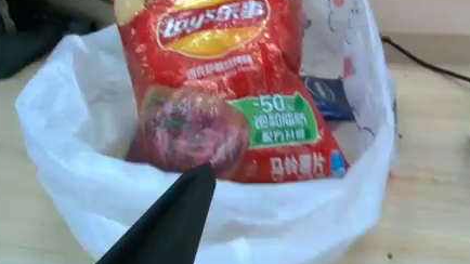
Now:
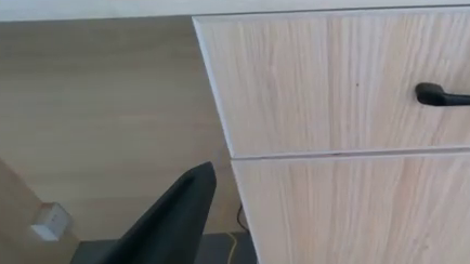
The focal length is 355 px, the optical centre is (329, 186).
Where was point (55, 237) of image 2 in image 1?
out of view
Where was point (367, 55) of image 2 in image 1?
out of view
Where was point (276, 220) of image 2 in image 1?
out of view
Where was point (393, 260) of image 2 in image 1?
out of view
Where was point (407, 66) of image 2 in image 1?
out of view
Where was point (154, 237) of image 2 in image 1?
on the gripper
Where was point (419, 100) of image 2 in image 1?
out of view
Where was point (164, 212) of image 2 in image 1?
on the gripper
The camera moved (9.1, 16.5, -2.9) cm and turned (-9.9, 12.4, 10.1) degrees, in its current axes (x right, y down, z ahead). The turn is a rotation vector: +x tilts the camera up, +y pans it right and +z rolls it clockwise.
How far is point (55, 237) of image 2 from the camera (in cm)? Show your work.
In image 1: out of view, so can't triangulate
Depth by eye ≈ 102.4 cm
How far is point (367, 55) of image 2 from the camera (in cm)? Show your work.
In image 1: out of view, so can't triangulate
Depth by eye ≈ 28.2 cm
